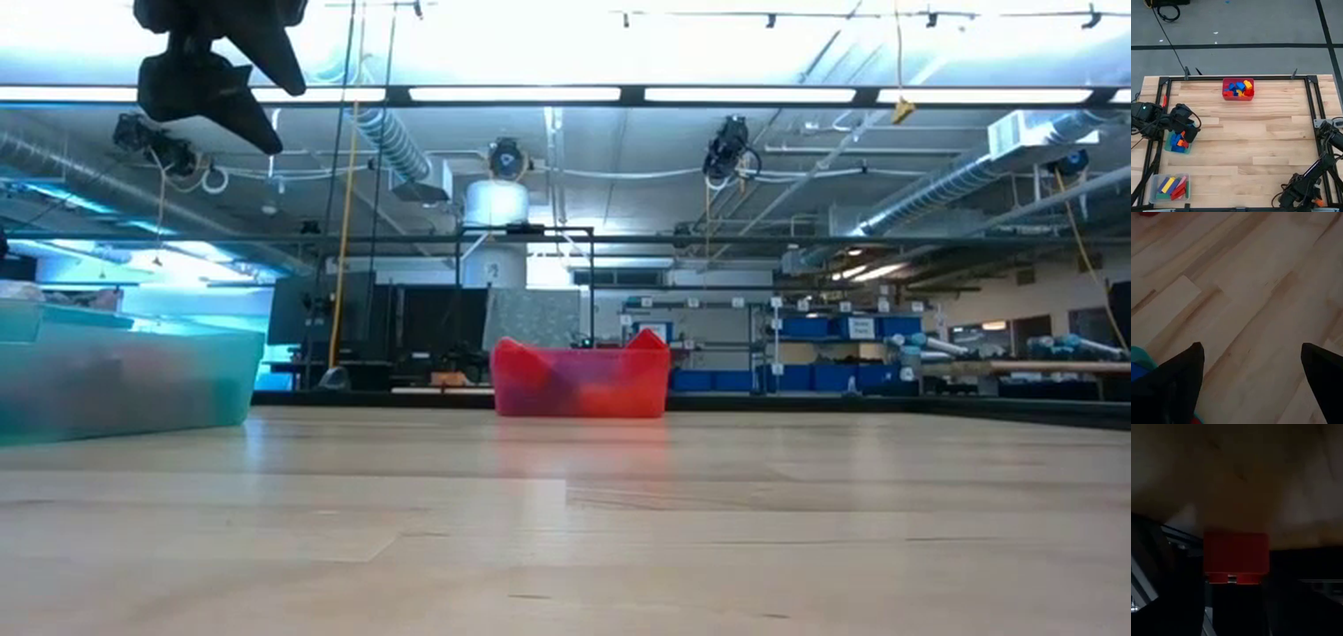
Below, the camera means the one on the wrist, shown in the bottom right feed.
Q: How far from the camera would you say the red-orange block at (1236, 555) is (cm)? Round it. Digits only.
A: 9
